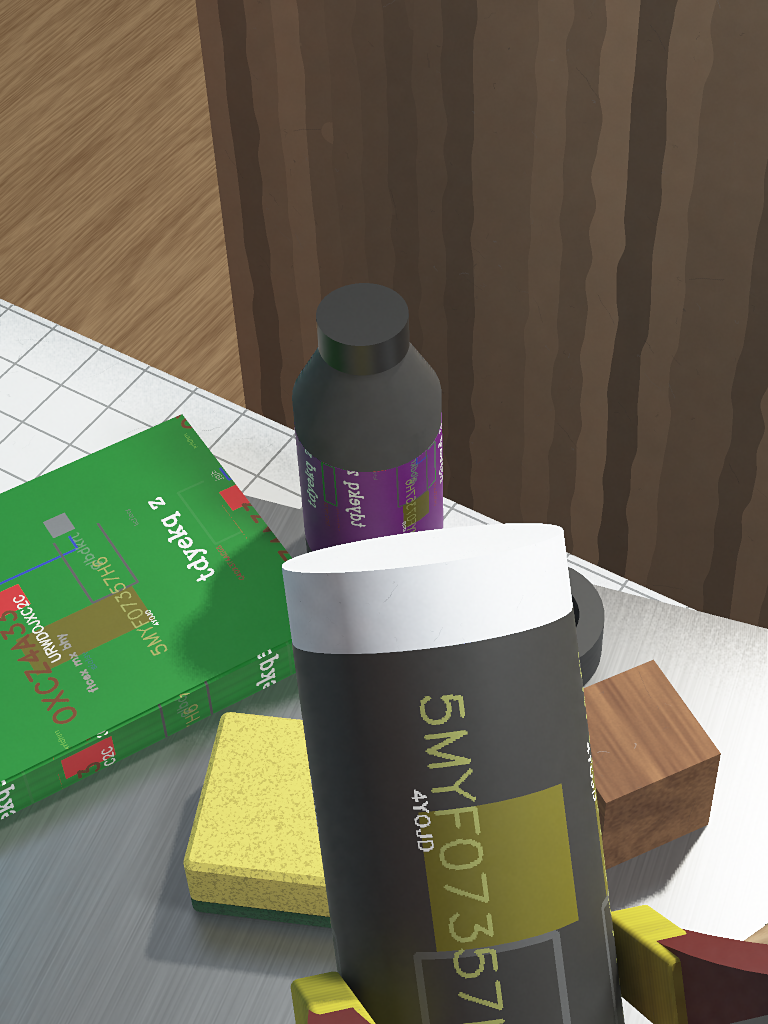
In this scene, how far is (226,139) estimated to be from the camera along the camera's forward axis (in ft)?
3.84

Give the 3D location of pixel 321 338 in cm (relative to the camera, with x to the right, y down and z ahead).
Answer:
(-2.0, -5.6, 60.7)

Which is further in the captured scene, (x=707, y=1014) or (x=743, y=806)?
(x=743, y=806)

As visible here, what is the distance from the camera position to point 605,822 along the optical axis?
0.58m

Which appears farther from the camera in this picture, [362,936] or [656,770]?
[656,770]

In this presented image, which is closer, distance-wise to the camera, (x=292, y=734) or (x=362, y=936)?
(x=362, y=936)

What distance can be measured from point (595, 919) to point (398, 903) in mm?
39

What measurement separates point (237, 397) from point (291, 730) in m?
1.36

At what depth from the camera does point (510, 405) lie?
118.7 centimetres

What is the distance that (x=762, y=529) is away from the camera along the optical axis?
1132mm

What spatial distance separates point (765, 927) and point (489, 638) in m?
0.28

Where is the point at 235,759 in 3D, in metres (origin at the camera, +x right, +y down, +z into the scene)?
(-0.048, 0.079, 0.603)

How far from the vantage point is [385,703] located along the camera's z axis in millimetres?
339

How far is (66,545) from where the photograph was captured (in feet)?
2.23

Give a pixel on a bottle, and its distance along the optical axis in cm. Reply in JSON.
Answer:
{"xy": [367, 423], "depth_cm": 61.5}

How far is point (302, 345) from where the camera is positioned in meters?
1.27

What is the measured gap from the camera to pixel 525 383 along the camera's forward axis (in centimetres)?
116.5
